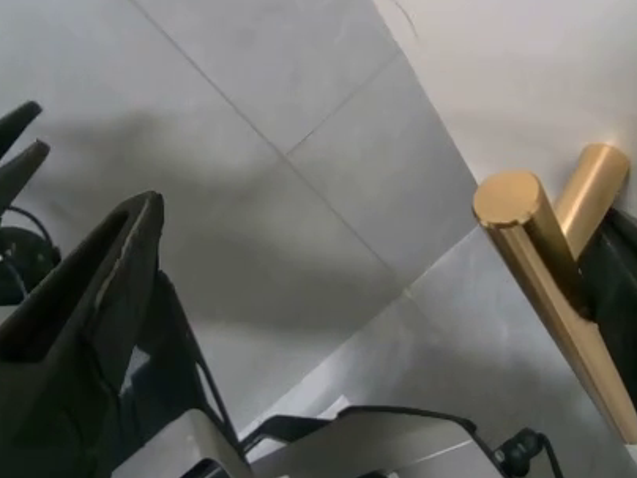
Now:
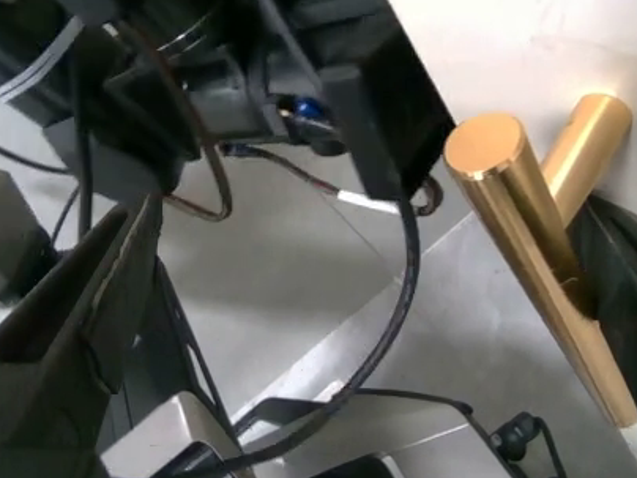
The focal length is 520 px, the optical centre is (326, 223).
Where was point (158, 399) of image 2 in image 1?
[168, 417]
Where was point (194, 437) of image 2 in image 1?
[203, 454]
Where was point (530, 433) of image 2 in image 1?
[533, 449]
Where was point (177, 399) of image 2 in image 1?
[186, 417]
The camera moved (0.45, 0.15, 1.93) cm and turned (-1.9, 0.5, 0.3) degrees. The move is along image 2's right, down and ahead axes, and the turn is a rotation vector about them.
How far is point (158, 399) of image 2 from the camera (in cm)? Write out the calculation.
In image 1: (168, 417)
Lens distortion: small
With the camera's turn undone = (168, 417) rotated by (1.9, -0.5, -0.3) degrees = (166, 399)
Disparity in x = 166 - 158 = 8 px, too small to triangulate
Estimated depth: about 54.7 cm
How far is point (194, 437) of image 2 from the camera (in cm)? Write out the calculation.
In image 1: (203, 454)
Lens distortion: small
With the camera's turn undone = (203, 454) rotated by (1.9, -0.5, -0.3) degrees = (201, 435)
Disparity in x = 201 - 194 = 7 px, too small to triangulate
Estimated depth: about 50.5 cm
